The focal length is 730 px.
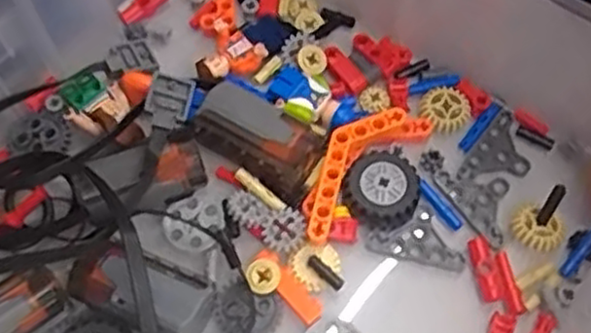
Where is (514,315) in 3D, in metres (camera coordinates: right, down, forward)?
(0.080, 0.054, 0.265)

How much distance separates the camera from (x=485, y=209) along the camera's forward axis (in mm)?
284

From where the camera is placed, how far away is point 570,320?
270 millimetres

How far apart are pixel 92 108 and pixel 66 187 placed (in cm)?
3.3

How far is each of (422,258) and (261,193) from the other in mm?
67

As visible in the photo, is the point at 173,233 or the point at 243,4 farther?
the point at 243,4

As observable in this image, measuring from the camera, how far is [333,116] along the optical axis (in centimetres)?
29.0

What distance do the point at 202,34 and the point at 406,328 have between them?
0.503 feet

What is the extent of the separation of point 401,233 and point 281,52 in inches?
3.68

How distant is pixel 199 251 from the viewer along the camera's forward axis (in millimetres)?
279

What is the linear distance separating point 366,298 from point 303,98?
0.270ft

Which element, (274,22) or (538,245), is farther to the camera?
(274,22)

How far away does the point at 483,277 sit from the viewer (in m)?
0.27

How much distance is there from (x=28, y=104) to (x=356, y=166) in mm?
137

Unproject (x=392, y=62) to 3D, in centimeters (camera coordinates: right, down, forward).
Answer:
(4.1, -4.4, 30.9)

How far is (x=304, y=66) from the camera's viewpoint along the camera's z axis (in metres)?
0.30

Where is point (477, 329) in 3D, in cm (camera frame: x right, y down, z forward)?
(6.7, 6.0, 26.8)

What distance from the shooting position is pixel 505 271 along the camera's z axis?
273 millimetres

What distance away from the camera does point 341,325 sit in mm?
266

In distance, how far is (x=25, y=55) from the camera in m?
0.29

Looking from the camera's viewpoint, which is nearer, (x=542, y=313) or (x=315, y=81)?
(x=542, y=313)
